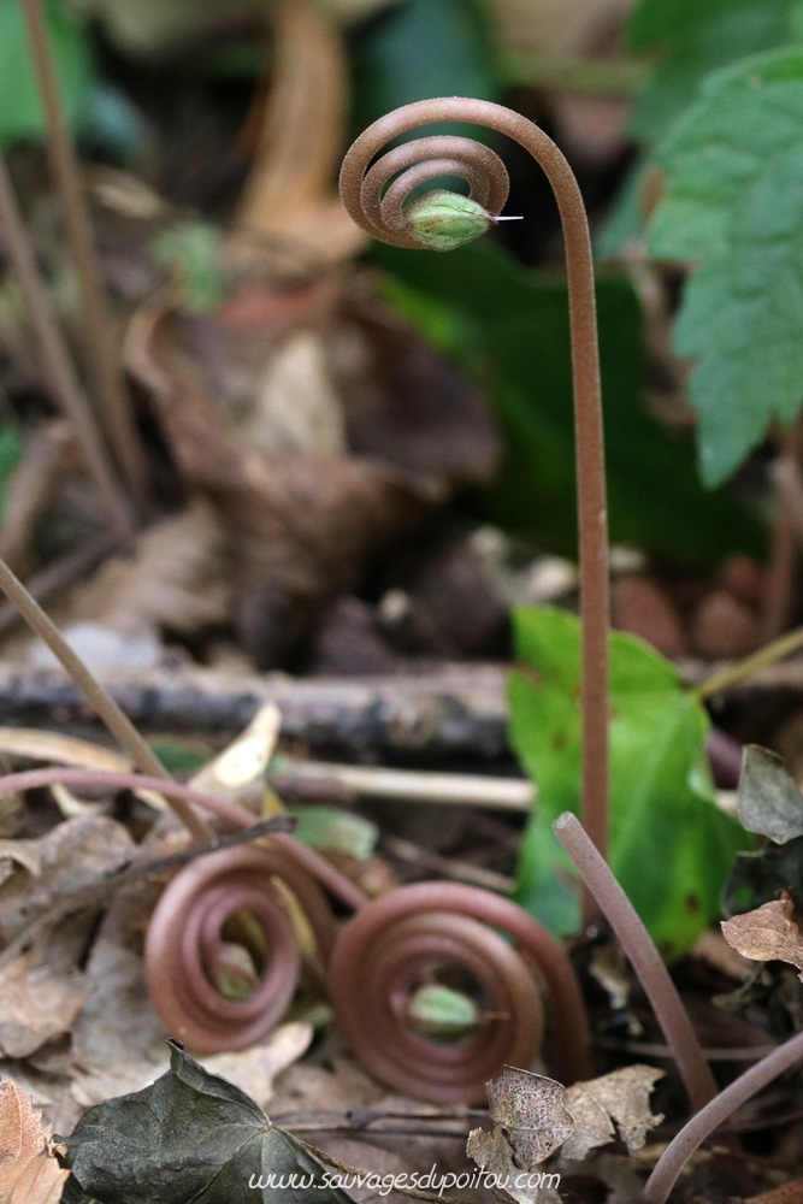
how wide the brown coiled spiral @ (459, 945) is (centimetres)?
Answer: Roughly 1.8cm.
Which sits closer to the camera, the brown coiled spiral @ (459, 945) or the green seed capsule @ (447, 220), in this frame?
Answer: That would be the green seed capsule.
